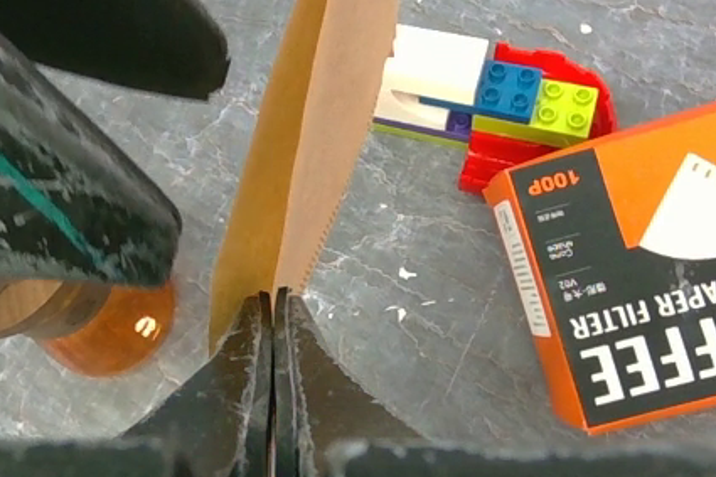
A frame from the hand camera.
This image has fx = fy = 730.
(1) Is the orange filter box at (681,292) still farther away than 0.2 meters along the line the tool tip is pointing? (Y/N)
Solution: N.
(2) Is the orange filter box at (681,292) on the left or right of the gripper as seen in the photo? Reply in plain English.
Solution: Aligning the TCP with the orange filter box at (681,292) requires a shift to the right.
